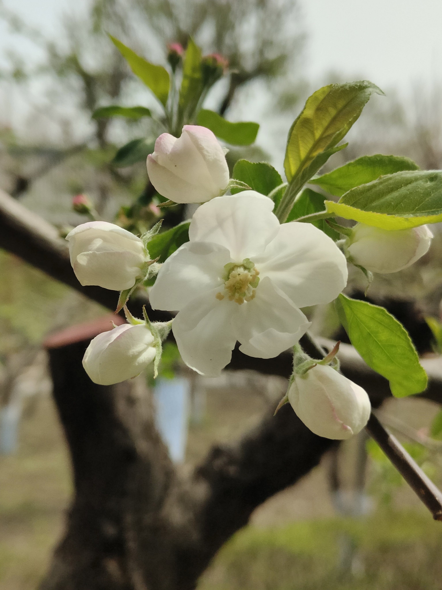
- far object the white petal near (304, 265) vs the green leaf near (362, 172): green leaf
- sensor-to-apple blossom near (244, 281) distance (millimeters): 152
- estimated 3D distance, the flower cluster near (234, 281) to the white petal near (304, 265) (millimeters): 19
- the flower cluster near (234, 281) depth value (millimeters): 152
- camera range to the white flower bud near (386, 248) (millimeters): 140
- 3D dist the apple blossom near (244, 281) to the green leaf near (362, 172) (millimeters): 44
